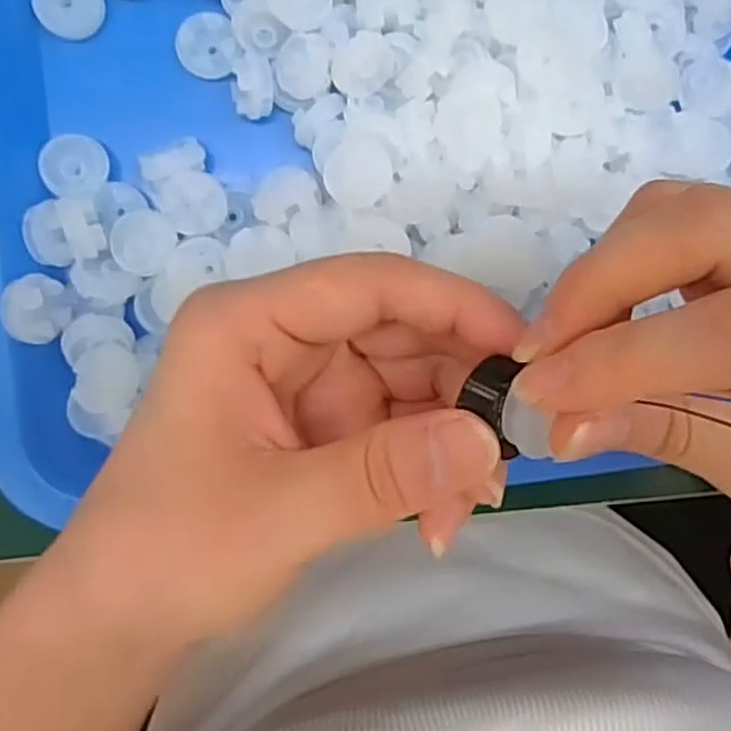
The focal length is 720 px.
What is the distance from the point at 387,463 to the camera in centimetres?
15.4

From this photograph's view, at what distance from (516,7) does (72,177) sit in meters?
0.153

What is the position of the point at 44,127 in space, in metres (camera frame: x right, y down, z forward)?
(-0.106, -0.080, 0.242)

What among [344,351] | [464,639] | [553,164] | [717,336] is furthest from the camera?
[464,639]

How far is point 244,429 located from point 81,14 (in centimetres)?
16.1

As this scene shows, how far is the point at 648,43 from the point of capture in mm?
226

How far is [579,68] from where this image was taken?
0.712 feet

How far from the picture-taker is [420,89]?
215mm

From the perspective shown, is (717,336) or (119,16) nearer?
(717,336)

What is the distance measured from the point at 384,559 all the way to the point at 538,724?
13.3cm

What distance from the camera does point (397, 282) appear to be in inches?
6.34

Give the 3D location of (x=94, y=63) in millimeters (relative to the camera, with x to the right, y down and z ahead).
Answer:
(-90, -102, 241)

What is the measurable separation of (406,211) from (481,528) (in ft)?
0.658

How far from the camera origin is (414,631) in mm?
331

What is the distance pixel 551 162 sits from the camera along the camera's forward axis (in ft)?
0.696

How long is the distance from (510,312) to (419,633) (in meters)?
0.211

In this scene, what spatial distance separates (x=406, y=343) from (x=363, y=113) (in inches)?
3.22

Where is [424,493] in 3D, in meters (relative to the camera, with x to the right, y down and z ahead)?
(0.013, 0.026, 0.155)

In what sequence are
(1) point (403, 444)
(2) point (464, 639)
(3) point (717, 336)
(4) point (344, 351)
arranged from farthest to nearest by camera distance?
1. (2) point (464, 639)
2. (4) point (344, 351)
3. (1) point (403, 444)
4. (3) point (717, 336)

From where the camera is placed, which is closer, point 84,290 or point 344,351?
point 344,351

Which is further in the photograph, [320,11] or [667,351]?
[320,11]

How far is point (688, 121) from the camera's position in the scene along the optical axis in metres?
0.227

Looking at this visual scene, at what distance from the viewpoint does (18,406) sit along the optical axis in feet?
0.771
